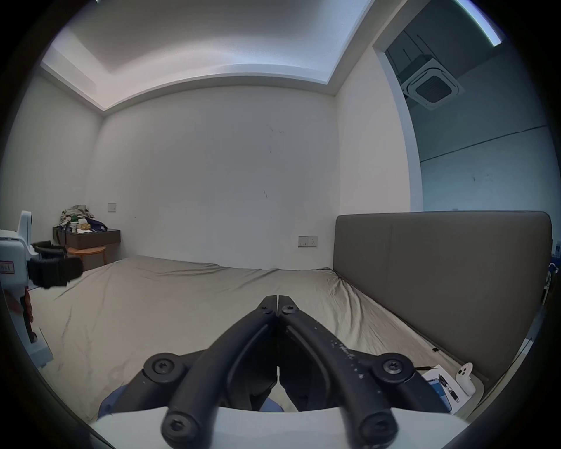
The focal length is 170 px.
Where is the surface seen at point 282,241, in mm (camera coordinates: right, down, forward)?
(11, 137, 1421)

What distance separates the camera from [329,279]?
46.79 inches

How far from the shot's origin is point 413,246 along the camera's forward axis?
548mm

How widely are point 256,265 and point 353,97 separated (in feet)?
5.682

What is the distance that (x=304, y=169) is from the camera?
55.94 inches

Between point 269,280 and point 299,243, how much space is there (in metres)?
0.451

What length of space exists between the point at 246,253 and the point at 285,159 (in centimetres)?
89.4

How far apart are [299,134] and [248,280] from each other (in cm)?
134.6

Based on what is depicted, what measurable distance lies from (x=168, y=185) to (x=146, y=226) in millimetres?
472

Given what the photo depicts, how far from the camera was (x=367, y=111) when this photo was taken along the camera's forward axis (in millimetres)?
923

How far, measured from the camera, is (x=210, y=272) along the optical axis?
1.172 metres

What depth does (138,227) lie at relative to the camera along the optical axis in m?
1.275

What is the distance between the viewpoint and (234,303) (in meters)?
0.769

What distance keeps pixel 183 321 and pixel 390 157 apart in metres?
1.324

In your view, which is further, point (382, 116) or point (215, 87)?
point (215, 87)

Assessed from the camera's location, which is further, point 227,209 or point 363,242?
point 227,209

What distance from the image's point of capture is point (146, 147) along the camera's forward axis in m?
1.248

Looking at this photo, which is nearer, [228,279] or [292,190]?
[228,279]

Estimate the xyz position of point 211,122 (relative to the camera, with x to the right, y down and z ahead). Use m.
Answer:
(-0.675, -1.003, 1.321)

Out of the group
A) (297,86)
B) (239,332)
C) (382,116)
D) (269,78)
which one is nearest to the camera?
(239,332)

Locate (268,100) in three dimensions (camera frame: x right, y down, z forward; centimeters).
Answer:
(-12.6, -126.4, 136.5)

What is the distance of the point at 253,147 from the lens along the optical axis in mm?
1372

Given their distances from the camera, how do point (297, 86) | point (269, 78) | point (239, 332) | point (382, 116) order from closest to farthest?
point (239, 332) → point (382, 116) → point (269, 78) → point (297, 86)
